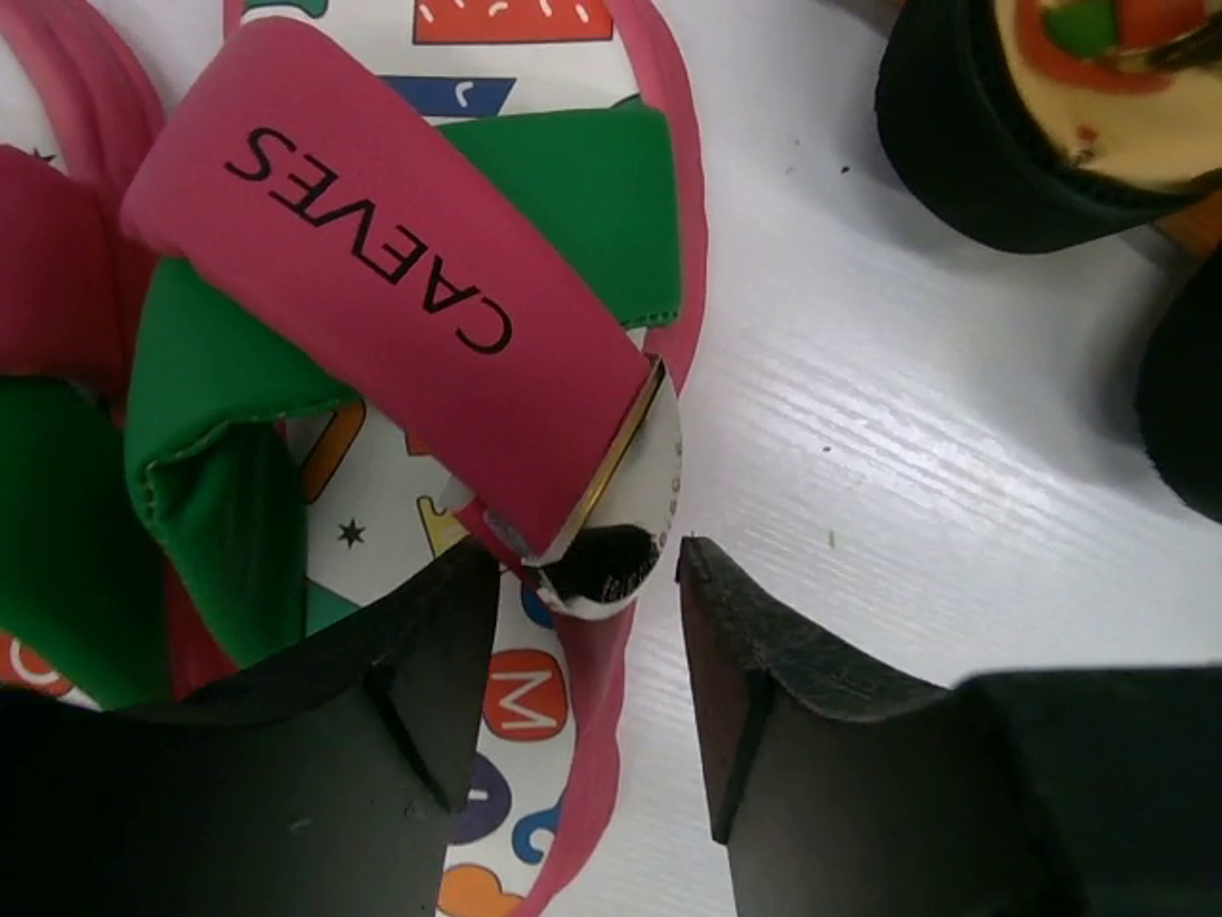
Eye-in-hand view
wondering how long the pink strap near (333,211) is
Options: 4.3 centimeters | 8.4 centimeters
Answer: 8.4 centimeters
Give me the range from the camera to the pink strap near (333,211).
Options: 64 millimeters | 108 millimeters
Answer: 108 millimeters
